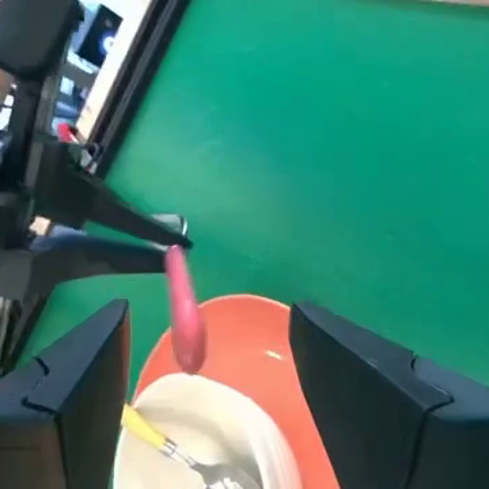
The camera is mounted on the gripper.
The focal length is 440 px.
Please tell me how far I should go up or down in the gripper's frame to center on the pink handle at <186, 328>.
0.042 m down.
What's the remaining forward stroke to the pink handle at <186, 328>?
Approximately 0.065 m.
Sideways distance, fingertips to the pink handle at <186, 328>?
0.008 m to the left.
